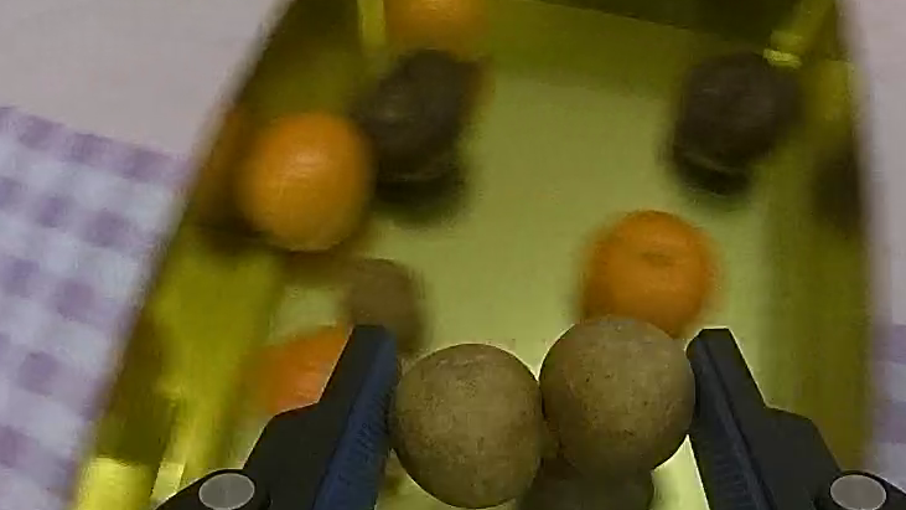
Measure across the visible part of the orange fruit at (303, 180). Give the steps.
Real size ≈ 4.0 cm
Edges: (303, 113), (303, 251)
Size in pixels = 251 − 113 = 138 px
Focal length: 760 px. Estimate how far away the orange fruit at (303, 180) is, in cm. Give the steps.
Depth = focal length × real size / size in pixels = 760 × 4.0 / 138 = 22.0 cm
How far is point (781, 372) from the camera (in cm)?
21.4
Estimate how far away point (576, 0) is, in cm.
28.7
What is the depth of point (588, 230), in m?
0.237
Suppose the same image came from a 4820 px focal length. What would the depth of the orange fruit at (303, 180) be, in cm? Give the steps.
Depth = focal length × real size / size in pixels = 4820 × 4.0 / 138 = 139.7 cm
